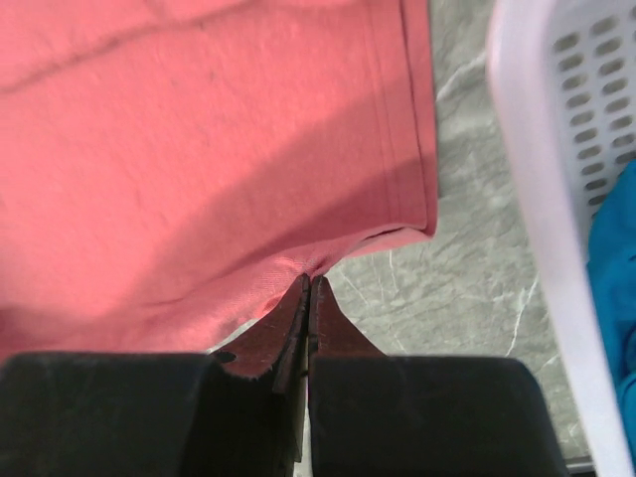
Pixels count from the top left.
### Assess if point column 98, row 16 is at a larger distance from the camera than point column 54, row 175. (yes/no)
no

### Guess how far point column 318, row 121 is from the lens.
8.7 in

### depth from camera for point column 463, row 89
8.0 in

### Which is closer to where the photo was taken from, point column 612, row 36 or point column 178, row 342?
point column 612, row 36

### How far does the camera sit from point column 614, row 356?
8.0 in

